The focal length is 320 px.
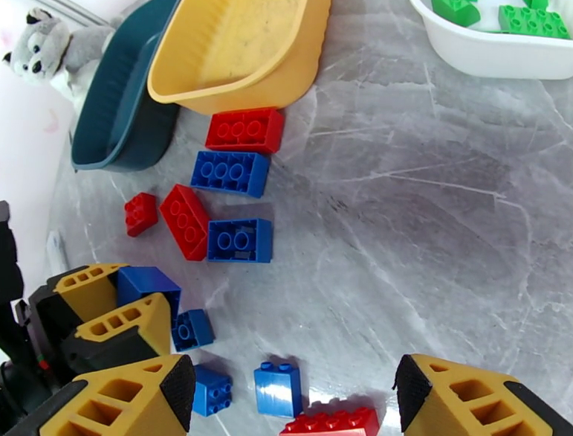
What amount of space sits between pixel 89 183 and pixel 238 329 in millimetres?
343

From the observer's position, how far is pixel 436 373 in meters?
0.07

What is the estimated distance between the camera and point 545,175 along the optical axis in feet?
0.50

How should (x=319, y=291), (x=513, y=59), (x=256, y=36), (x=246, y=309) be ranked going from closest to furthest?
(x=513, y=59)
(x=319, y=291)
(x=246, y=309)
(x=256, y=36)

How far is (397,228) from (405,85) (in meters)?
0.11

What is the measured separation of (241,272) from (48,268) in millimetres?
486

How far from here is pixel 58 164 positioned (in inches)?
21.85

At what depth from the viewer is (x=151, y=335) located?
154 millimetres

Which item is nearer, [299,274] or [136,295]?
[136,295]

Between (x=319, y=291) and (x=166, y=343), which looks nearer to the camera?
(x=166, y=343)

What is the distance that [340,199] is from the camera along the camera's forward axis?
8.74 inches

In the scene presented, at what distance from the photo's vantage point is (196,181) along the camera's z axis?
0.26 metres

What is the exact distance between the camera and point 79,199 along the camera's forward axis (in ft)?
1.38

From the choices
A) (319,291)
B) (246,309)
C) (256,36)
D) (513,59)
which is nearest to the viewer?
(513,59)

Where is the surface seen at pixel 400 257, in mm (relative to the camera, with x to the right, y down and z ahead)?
(75, 26, 196)

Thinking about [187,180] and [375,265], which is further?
[187,180]

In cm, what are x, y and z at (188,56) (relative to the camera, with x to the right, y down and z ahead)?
(-10.5, -17.0, 28.9)

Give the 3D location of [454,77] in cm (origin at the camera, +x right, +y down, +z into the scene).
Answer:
(12.5, -10.5, 19.1)

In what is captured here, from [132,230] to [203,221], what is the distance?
10.9 cm

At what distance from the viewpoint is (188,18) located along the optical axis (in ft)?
0.90

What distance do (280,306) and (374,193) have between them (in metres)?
0.11

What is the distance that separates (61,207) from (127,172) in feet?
0.89

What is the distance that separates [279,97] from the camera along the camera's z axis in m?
0.23
